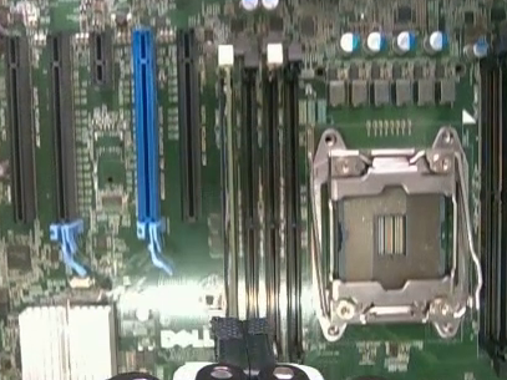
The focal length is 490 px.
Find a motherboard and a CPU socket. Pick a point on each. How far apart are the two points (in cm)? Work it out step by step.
Motherboard: pixel (313, 138), depth ≈ 23.8 cm
CPU socket: pixel (394, 248), depth ≈ 23.7 cm
Difference in the image plane ≈ 6.6 cm
Depth difference = 23.8 - 23.7 = 0.1 cm
Total distance = sqrt(difference in the image plane^2 + depth difference^2) = sqrt(6.6^2 + 0.1^2) = 6.6 cm
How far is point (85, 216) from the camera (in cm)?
24.2
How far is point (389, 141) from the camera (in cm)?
23.7
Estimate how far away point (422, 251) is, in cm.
23.7
